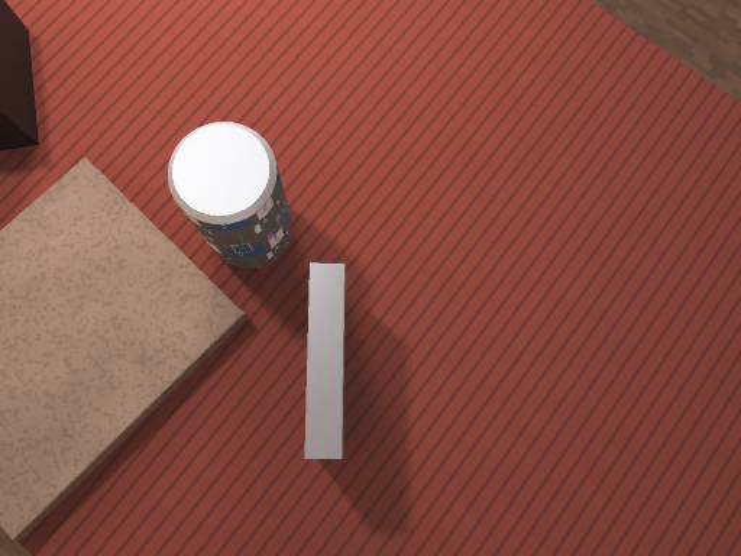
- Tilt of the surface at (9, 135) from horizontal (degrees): 90
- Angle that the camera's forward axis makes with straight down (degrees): 13
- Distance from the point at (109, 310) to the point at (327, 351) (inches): 7.0
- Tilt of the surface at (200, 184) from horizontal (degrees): 0
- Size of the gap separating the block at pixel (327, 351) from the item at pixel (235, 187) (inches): 1.5
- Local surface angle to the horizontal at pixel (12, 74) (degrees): 90
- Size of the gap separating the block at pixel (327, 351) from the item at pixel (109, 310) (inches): 2.0
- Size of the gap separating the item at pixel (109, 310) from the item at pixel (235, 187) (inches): 0.7
